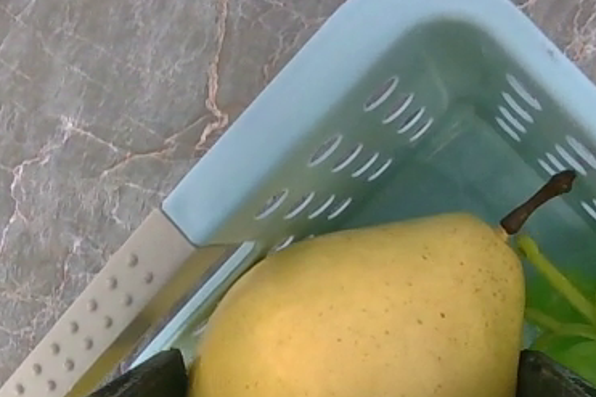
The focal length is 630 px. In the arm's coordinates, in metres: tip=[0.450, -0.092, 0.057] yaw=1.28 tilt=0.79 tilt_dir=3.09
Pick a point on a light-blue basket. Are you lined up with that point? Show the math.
Light-blue basket: pixel (469, 124)
Where the gripper would land if it went straight down: (348, 359)
Offset right in the picture ~ 0.025 m
Offset up in the picture ~ 0.059 m
Picture right, in the arm's axes = (cos(yaw), sin(yaw)) = (cos(1.28), sin(1.28)) = (0.287, 0.958)
Picture up, in the arm's axes = (-sin(yaw), cos(yaw)) = (-0.958, 0.287)
Move = offset right * picture right + offset up * picture up = 0.025 * (0.287, 0.958) + 0.059 * (-0.958, 0.287) = (-0.049, 0.041) m
Target = tip + move = (0.450, -0.092) + (-0.049, 0.041) = (0.401, -0.051) m
Distance to move = sqrt((-0.049)**2 + 0.041**2) = 0.064 m
Lined up (within 0.02 m)? 0.064 >= 0.02, so no
